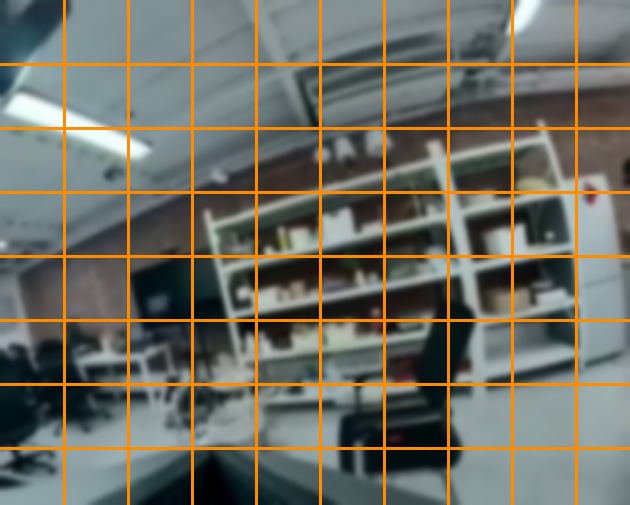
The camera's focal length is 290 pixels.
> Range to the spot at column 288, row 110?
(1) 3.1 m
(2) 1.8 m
1
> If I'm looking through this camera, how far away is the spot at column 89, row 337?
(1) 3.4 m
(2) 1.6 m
1
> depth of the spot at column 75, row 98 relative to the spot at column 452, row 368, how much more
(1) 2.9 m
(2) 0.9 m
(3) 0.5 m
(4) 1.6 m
3
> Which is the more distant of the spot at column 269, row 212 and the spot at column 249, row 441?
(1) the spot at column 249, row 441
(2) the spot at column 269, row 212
2
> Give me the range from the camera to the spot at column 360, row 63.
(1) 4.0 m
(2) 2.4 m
2
